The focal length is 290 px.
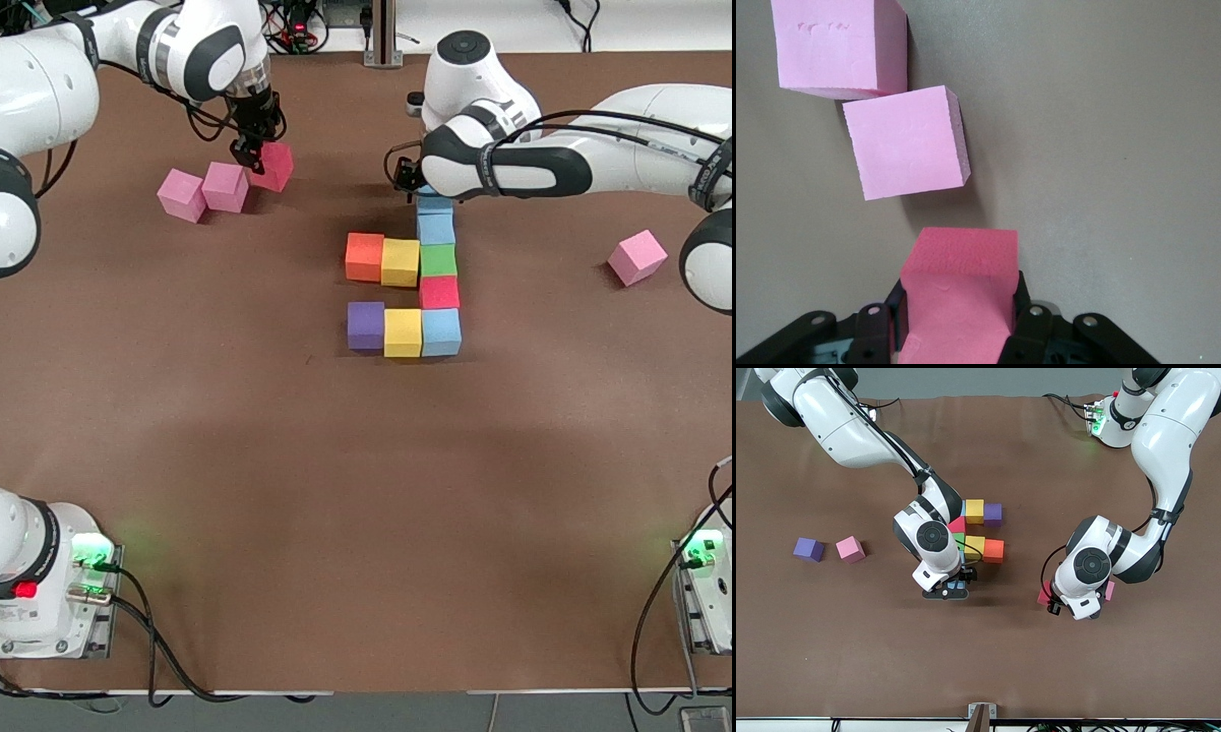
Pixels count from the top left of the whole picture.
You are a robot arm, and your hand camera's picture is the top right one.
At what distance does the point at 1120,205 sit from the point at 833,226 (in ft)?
0.786

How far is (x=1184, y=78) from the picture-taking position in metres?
0.215

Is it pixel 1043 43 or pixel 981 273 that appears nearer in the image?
pixel 981 273

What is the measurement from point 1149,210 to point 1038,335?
0.590ft

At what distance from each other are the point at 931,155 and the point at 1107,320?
12.2cm

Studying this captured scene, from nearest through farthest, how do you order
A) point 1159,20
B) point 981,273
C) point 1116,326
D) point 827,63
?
1. point 1116,326
2. point 981,273
3. point 827,63
4. point 1159,20

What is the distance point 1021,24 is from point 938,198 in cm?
14.7

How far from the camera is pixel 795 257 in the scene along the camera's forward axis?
258 mm

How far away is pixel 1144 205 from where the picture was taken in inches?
9.15

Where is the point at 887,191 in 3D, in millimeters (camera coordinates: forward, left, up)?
(180, 58, -4)

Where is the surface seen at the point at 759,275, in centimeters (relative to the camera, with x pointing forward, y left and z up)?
(26.3, 20.0, -8.2)

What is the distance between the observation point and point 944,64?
0.222m

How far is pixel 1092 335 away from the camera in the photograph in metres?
0.100

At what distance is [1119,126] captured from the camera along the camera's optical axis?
223mm

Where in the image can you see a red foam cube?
[959,291]

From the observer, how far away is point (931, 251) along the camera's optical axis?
152 mm

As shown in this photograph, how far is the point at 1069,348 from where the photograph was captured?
104 millimetres

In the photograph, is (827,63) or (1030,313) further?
(827,63)
